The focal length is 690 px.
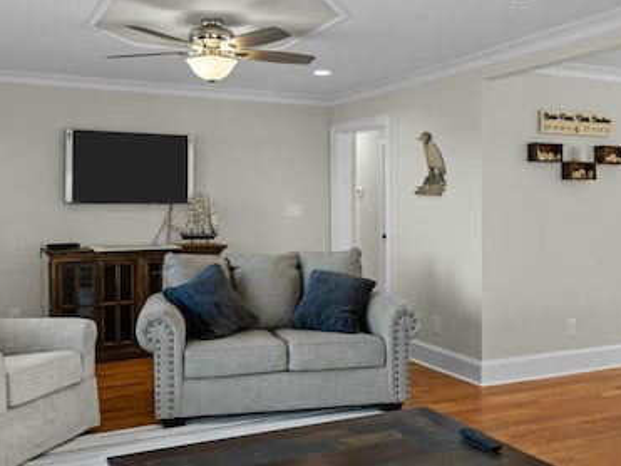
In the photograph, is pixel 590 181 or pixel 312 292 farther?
pixel 590 181

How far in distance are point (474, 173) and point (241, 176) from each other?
93.9 inches

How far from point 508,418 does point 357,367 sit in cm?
95

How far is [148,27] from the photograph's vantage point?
4.10m

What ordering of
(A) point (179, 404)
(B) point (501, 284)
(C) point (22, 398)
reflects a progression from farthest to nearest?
(B) point (501, 284) > (A) point (179, 404) > (C) point (22, 398)

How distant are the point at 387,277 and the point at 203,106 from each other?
7.43 ft

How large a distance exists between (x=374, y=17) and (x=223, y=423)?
97.3 inches

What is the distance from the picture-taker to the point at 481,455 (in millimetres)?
2370

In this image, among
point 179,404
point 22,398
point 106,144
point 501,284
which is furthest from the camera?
point 106,144

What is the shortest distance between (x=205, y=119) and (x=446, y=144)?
229 centimetres

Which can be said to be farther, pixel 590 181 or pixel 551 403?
pixel 590 181

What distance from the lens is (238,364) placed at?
13.2ft

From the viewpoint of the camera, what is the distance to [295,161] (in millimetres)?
6713

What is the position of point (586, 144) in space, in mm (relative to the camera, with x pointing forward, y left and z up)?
(5342, -2153, 687)

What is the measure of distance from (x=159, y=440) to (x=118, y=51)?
8.41 ft

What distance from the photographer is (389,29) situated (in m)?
4.09

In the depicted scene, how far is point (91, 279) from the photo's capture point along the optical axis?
5570 millimetres

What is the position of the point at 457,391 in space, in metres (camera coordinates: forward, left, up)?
(4.80, -1.01, -1.08)

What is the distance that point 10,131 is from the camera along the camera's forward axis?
18.4 ft

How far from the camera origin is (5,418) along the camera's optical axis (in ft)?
10.7

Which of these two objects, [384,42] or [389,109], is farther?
[389,109]

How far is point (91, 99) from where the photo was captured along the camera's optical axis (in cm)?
586

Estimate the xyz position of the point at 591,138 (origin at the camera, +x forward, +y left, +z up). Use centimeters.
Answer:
(535, -220, 74)
